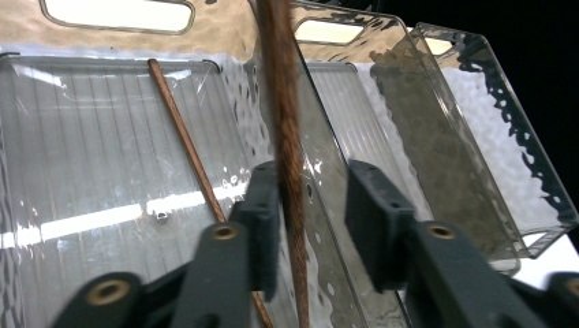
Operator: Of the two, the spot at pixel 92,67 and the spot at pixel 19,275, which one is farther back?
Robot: spot at pixel 92,67
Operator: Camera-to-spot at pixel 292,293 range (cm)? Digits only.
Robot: 22.1
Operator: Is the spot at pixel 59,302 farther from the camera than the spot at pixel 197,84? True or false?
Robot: false
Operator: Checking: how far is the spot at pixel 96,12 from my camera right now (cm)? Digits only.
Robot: 18.5
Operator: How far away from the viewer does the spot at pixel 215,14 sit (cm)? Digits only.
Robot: 21.5
